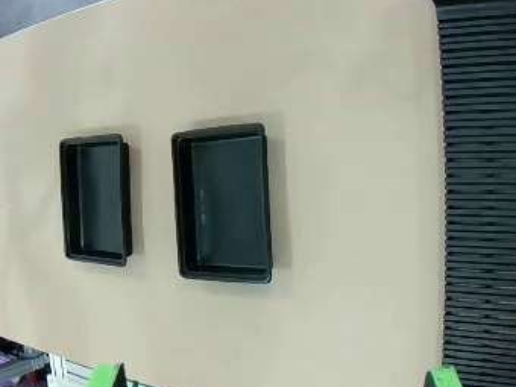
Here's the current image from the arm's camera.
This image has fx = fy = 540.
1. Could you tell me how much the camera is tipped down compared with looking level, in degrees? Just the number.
58
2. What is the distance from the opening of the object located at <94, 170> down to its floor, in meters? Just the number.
0.03
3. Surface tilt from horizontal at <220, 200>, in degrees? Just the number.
1
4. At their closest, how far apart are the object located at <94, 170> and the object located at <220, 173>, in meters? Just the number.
0.09
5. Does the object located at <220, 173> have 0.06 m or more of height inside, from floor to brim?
No.
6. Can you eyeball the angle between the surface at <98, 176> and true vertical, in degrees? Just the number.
90
